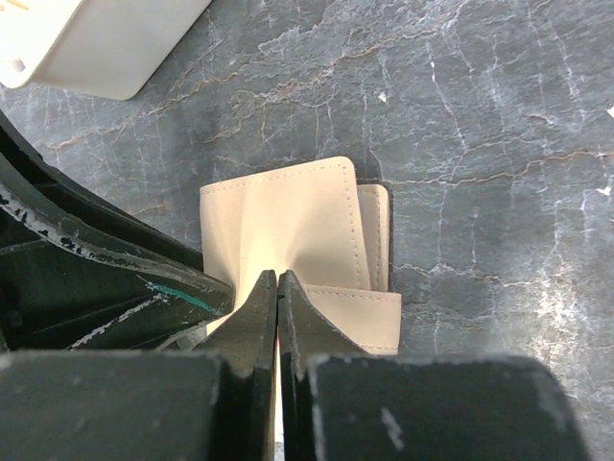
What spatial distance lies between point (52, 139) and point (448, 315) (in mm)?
235

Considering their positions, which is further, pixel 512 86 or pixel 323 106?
pixel 323 106

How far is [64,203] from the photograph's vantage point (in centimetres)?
13.8

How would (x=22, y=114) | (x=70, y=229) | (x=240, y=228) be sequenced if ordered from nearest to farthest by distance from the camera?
(x=70, y=229) → (x=240, y=228) → (x=22, y=114)

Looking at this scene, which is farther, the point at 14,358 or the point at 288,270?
the point at 288,270

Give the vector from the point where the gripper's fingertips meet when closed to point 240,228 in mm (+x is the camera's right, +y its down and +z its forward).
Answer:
(-17, -18, 18)

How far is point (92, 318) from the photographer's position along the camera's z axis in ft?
0.425

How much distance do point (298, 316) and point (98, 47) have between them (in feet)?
0.467

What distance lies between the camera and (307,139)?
0.565 ft

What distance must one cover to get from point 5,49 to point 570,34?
210mm

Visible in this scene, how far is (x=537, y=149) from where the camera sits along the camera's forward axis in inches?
5.51

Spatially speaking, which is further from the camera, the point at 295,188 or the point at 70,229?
the point at 295,188

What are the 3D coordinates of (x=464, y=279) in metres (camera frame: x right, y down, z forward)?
(0.055, 0.017, 0.149)

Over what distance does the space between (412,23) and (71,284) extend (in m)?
0.148

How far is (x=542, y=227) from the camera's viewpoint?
14.0 centimetres

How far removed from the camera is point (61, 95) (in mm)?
233

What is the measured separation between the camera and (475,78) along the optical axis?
0.147 m

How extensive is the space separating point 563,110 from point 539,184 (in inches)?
0.96

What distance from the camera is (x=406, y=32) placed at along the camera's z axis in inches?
6.14

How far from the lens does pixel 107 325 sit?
0.131m

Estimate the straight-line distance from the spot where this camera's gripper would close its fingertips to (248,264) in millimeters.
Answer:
22

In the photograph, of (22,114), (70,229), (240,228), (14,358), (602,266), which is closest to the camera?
(14,358)

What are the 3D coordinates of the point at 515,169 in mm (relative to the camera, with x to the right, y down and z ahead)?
(70, -20, 142)

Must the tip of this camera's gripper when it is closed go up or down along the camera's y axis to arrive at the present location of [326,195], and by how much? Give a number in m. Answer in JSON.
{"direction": "up", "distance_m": 0.030}

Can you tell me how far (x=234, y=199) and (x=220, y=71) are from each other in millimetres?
65

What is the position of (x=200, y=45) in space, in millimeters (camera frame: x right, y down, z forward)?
(-50, -87, 193)

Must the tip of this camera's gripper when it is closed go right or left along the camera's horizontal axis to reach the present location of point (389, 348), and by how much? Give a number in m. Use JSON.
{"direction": "right", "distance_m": 0.039}
